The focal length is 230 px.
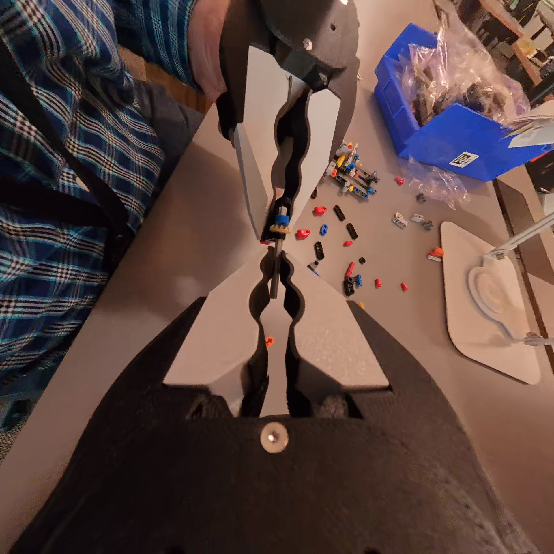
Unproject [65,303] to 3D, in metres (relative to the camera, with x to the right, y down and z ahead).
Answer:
(-0.133, 0.016, 0.147)

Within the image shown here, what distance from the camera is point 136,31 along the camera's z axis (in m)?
0.187

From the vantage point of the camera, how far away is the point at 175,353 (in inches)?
2.82

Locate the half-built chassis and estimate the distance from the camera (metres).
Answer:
(354,173), 0.343 metres

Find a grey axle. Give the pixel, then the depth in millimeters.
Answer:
(276, 270), 132 millimeters

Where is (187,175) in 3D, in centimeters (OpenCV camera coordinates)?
(-9.7, -11.0, 25.1)

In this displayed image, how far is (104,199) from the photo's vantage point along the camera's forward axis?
0.135 meters

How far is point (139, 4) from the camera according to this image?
0.171 metres

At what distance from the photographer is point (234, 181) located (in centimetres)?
27.0

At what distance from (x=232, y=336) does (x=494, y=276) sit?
0.467m

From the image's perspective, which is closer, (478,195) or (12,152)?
(12,152)

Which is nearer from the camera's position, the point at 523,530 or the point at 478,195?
the point at 523,530

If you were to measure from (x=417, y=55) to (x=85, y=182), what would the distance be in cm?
57.2

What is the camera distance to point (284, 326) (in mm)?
226

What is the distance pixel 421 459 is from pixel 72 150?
211 millimetres

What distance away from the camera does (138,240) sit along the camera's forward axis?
8.17 inches

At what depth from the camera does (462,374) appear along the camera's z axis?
0.281 metres

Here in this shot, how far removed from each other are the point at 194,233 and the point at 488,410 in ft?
1.275

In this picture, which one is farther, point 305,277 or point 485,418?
point 485,418

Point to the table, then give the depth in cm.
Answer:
[192,185], 24.9 cm

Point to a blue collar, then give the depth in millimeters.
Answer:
[282,220], 140 millimeters

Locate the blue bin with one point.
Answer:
(398, 90)
